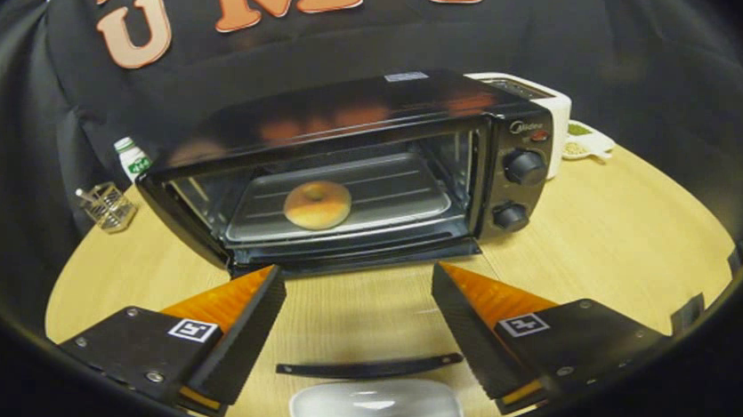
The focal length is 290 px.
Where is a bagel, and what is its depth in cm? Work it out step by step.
Location: (317, 204)
Edge pixels: (285, 202), (350, 209)
Span in the image = √((350 − 285)² + (209 − 202)²) = 65 px
Physical span ≈ 6.9 cm
Depth = focal length × physical span ÷ span in the image = 290 × 6.9 ÷ 65 = 30.8 cm
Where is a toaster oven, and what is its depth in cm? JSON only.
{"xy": [349, 168], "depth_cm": 39.7}
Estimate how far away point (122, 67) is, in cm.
71.8
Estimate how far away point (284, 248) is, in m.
0.280
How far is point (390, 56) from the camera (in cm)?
75.5
